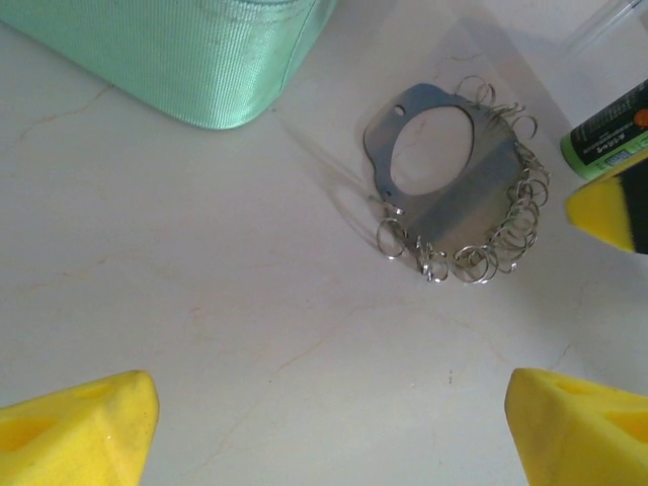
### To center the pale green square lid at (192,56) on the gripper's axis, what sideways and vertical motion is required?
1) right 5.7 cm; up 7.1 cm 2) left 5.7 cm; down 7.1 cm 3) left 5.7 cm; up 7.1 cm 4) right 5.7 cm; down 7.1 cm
3) left 5.7 cm; up 7.1 cm

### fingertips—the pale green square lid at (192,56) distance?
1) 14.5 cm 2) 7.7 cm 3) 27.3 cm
1) 14.5 cm

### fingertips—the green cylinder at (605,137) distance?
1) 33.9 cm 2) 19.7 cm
1) 33.9 cm

